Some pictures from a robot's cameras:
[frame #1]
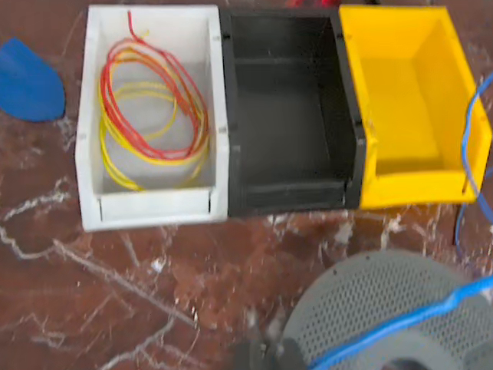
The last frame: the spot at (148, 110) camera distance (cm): 51.2
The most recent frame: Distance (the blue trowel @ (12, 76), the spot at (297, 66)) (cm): 29.2
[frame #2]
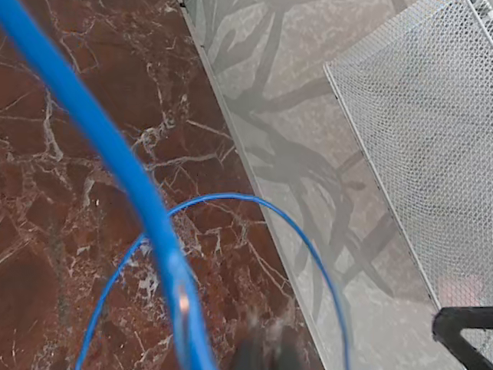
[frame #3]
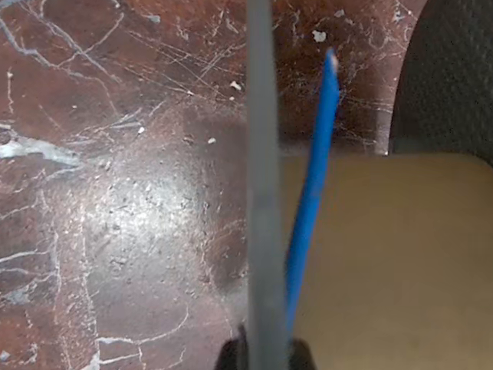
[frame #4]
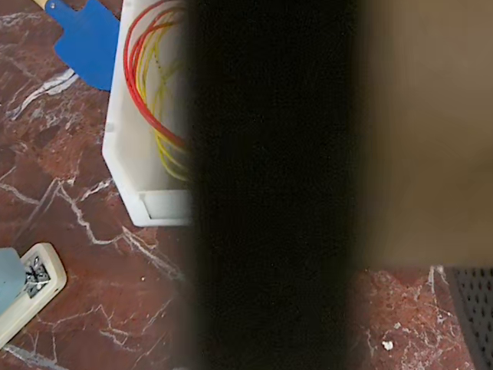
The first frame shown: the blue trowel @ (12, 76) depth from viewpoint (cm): 51.0
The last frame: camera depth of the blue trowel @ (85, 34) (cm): 46.8
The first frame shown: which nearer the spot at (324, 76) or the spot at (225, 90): spot at (225, 90)
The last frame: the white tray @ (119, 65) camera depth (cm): 36.3
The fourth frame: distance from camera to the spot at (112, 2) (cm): 47.4
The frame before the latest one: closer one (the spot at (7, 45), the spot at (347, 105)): spot at (7, 45)
